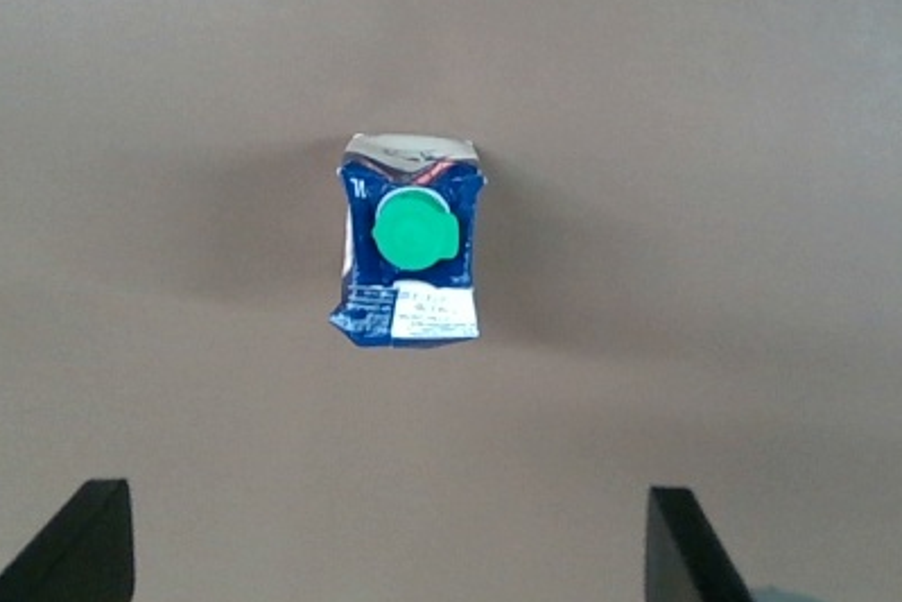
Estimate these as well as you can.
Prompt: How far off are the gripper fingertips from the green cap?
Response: Roughly 19.4 cm

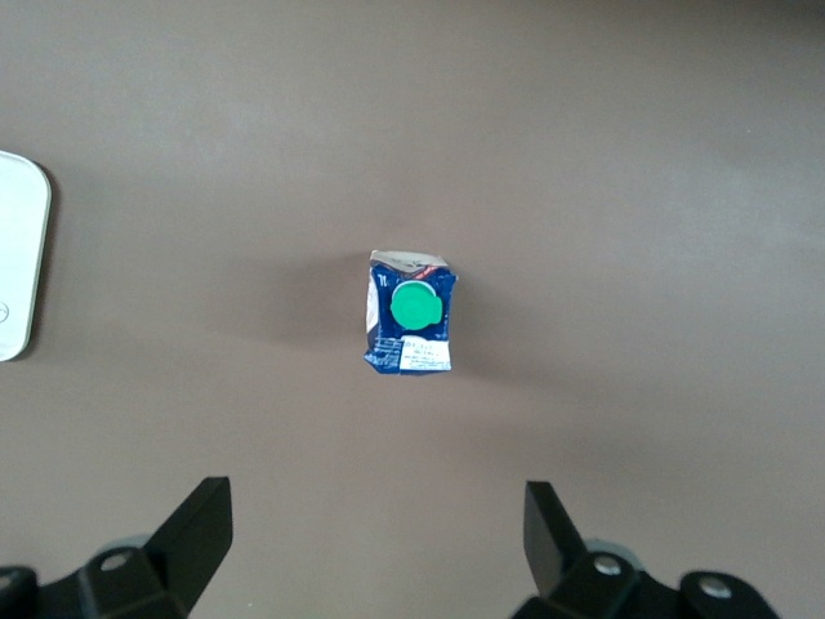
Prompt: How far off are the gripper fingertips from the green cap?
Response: Roughly 18.7 cm

